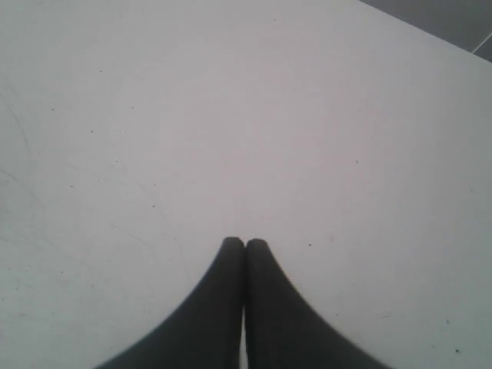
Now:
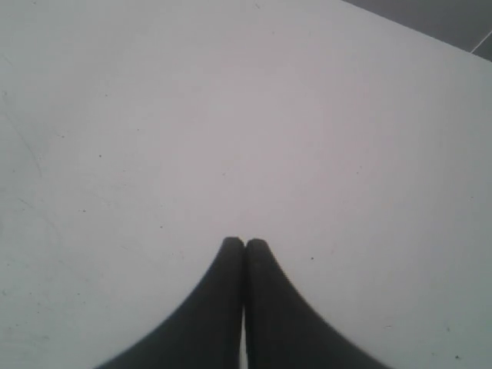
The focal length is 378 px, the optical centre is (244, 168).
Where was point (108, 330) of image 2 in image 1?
[93, 310]
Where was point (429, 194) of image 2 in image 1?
[428, 186]
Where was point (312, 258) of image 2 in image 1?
[310, 245]
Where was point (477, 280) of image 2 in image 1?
[476, 273]
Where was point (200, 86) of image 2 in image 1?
[199, 68]
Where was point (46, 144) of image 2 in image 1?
[35, 116]
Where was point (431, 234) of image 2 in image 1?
[431, 226]
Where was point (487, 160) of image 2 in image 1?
[485, 156]
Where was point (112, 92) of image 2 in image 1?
[107, 68]
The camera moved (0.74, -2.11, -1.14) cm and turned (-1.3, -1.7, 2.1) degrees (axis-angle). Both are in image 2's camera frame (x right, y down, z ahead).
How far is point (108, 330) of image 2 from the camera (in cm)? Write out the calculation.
Same point in image 1: (93, 310)
Lens distortion: small
Corrected for the turn = (93, 310) rotated by (1.3, 1.7, -2.1) degrees = (112, 304)
Parallax in y = 304 - 330 = -26 px
Pixels from centre = 304 - 168 = 136 px
Depth = (focal length · move down - pixels from centre · move ahead) / parallax = (378 · (-2.11) - 136 · (-1.14)) / (-26) = (-797.58 - (-155.04)) / (-26) = -642.54 / (-26) = 24.7 cm
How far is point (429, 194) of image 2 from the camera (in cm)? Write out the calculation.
Same point in image 1: (428, 186)
Lens distortion: small
Corrected for the turn = (428, 186) rotated by (1.3, 1.7, -2.1) degrees = (442, 171)
Parallax in y = 171 - 194 = -23 px
Pixels from centre = 171 - 168 = 3 px
Depth = (focal length · move down - pixels from centre · move ahead) / parallax = (378 · (-2.11) - 3 · (-1.14)) / (-23) = (-797.58 - (-3.42)) / (-23) = -794.16 / (-23) = 34.5 cm
